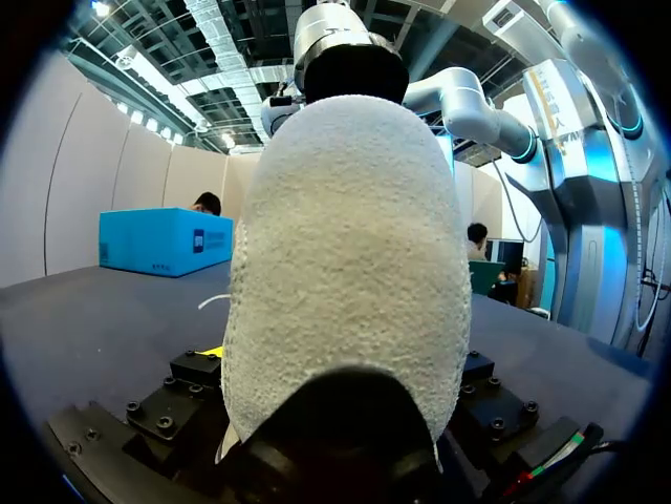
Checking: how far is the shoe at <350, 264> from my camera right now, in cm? 4.6 cm.
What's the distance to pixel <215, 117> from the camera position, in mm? 4150 mm.
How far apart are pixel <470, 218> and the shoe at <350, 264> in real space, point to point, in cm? 267.7 cm.
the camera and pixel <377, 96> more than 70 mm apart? Yes.
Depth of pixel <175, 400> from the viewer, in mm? 44 mm.
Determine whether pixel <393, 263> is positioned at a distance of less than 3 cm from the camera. No.
